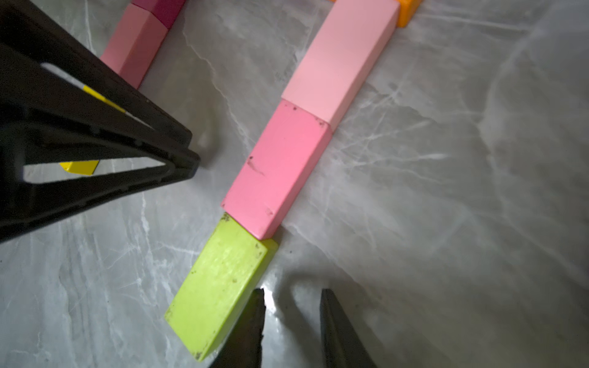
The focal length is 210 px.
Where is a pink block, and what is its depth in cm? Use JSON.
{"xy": [356, 29], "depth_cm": 9.7}
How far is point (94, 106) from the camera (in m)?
0.071
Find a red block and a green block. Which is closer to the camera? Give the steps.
Red block: at (166, 14), depth ≈ 15.0 cm
Green block: at (230, 266), depth ≈ 10.0 cm
Compare the depths: 10.0 < 15.0
Answer: green block
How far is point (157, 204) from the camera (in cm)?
13.7
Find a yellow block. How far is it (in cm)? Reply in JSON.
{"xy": [84, 167], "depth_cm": 15.3}
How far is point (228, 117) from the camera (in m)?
0.130
